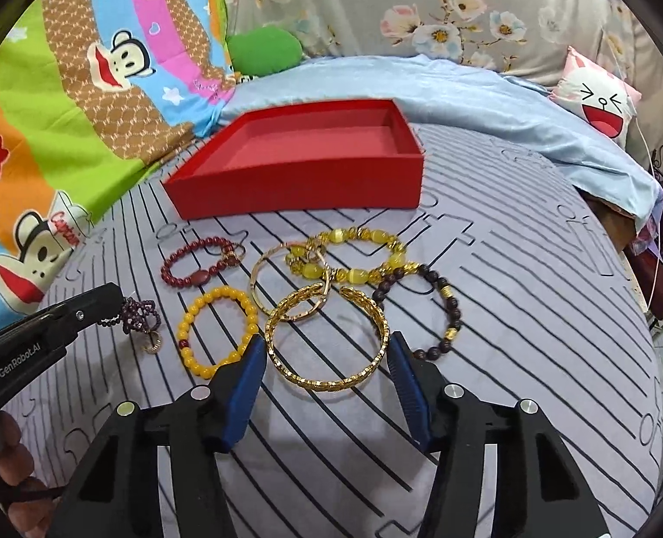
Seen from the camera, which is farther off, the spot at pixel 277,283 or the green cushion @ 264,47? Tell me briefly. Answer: I think the green cushion @ 264,47.
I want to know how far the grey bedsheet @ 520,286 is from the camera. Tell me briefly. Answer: Estimated at 15.8 centimetres.
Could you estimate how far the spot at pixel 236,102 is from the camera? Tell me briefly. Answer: Estimated at 51.2 centimetres.
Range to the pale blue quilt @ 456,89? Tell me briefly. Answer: Close to 49.2 centimetres.
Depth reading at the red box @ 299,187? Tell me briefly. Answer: Somewhere near 21.6 centimetres.
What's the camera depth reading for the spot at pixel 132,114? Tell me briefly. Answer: Roughly 36.5 centimetres from the viewpoint.
